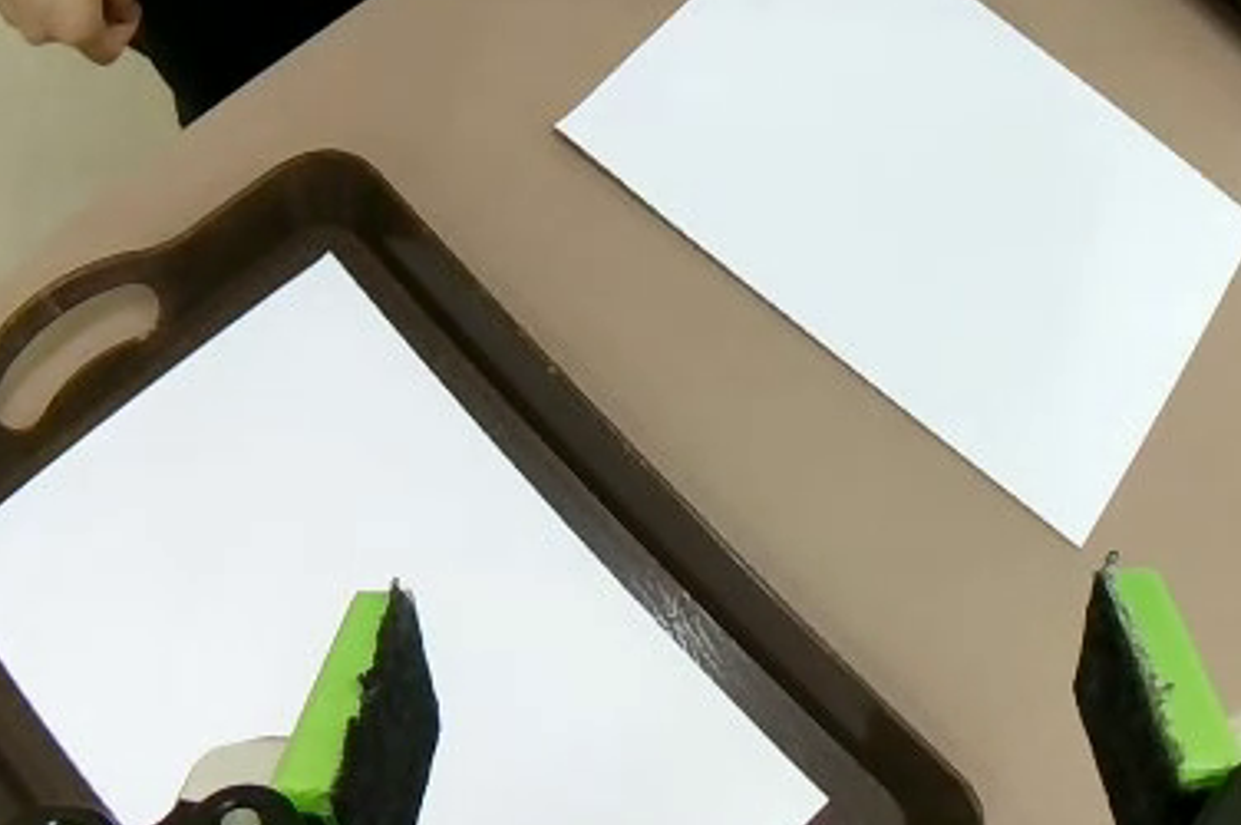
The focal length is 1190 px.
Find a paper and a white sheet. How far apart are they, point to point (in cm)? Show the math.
Paper: at (912, 183), depth ~ 55.4 cm
White sheet: at (166, 579), depth ~ 41.1 cm
Offset across the image ~ 34.0 cm
Depth offset = 55.4 - 41.1 = 14.3 cm
Distance = sqrt(offset across the image**2 + depth offset**2) = sqrt(34.0**2 + 14.3**2) = 36.9 cm
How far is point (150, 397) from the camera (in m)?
0.438
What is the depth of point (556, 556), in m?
0.448
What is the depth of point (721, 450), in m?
0.484
